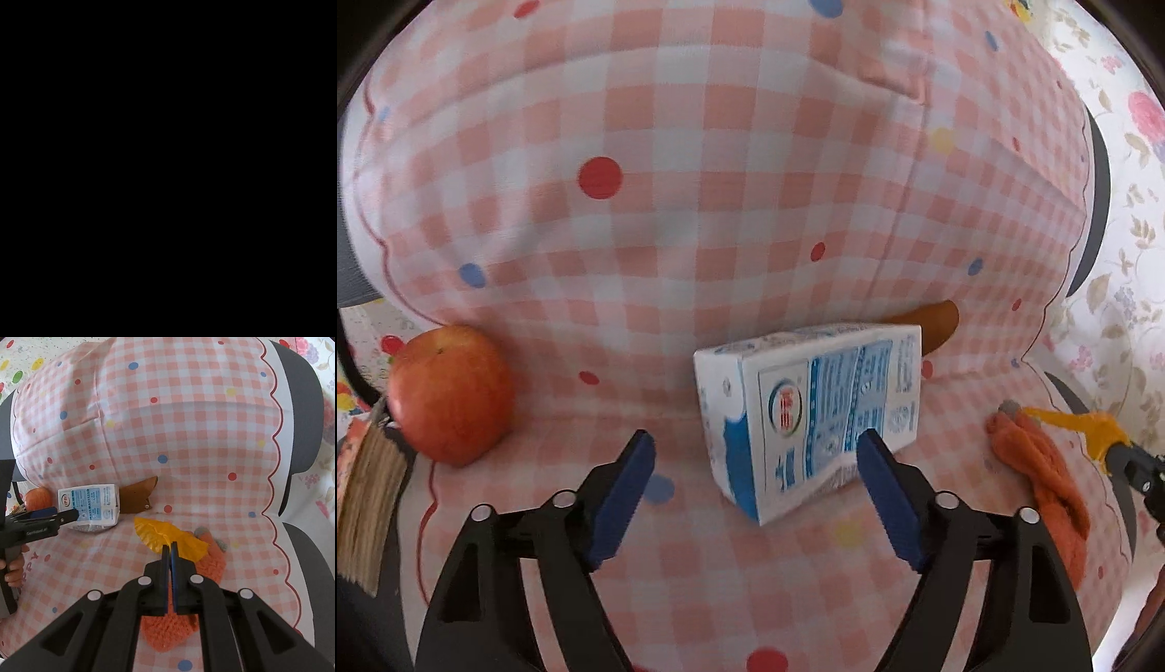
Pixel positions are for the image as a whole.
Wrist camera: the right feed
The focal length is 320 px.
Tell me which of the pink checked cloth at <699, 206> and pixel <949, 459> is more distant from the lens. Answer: pixel <949, 459>
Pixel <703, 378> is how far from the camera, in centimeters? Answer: roughly 11.3 cm
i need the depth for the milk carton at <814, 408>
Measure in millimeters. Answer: roughly 117 mm
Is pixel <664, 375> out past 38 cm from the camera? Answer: no
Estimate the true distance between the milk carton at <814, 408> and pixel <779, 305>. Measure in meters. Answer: roughly 0.056 m
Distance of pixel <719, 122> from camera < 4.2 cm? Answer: no
